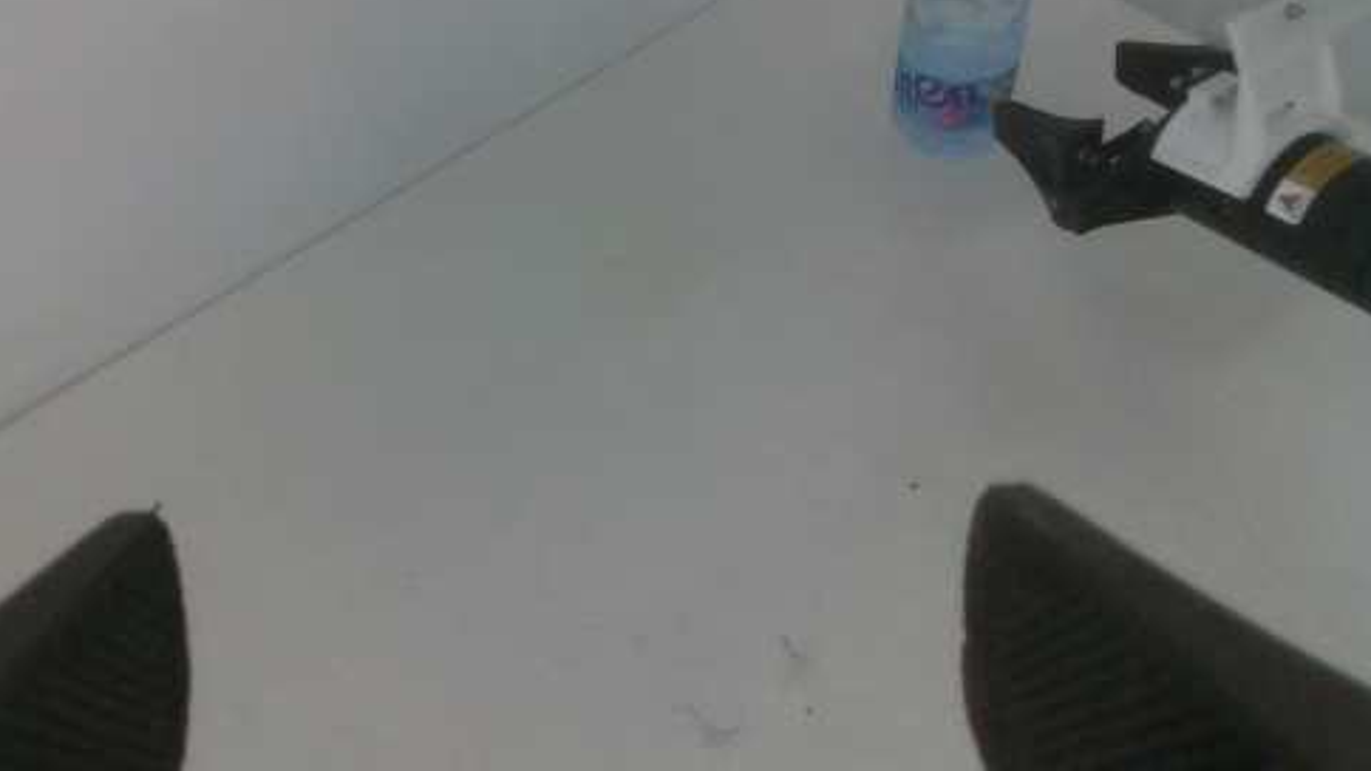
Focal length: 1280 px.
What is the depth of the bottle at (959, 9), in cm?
67.1
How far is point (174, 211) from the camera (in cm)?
68.6
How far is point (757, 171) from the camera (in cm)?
75.6
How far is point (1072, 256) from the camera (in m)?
0.677
